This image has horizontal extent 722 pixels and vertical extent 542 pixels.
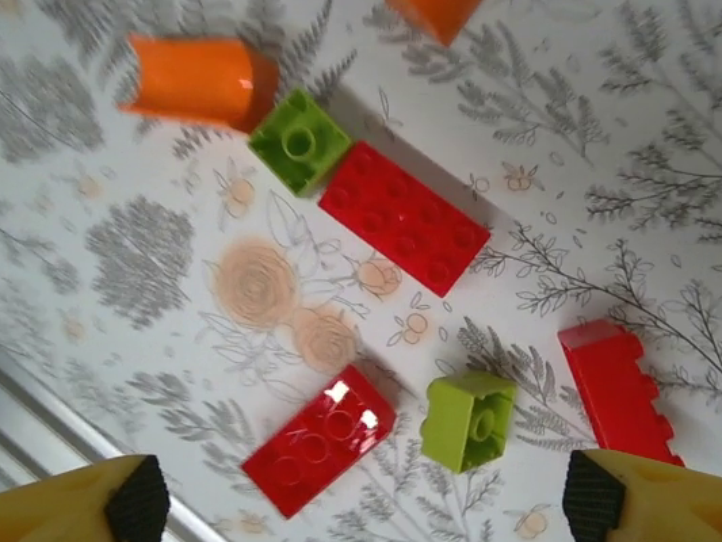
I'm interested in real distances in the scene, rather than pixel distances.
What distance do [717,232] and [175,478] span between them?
26.5cm

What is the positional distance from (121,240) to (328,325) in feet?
0.361

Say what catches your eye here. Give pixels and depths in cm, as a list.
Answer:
- ridged red brick (621, 392): 18.5 cm
- long red brick (404, 216): 20.6 cm
- small green brick (298, 141): 21.2 cm

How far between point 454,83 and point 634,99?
70mm

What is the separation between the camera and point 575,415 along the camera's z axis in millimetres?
219

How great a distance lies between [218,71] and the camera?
0.207 meters

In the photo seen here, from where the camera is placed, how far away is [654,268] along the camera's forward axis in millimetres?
208

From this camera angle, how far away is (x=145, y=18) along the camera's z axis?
9.49 inches

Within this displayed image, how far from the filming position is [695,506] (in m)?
0.069

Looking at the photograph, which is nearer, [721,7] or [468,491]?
[721,7]

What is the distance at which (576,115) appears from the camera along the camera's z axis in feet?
0.683

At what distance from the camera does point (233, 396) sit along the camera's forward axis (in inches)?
9.85

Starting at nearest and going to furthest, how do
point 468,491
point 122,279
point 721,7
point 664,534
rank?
point 664,534, point 721,7, point 468,491, point 122,279

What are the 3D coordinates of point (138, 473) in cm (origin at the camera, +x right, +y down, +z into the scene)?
(-3.5, 3.2, 8.2)

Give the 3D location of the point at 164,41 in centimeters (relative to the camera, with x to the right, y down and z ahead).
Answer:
(-8.1, -9.5, 21.7)

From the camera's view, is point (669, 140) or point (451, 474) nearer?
point (669, 140)

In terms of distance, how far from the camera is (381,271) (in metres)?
0.230

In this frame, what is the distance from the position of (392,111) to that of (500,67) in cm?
4.7
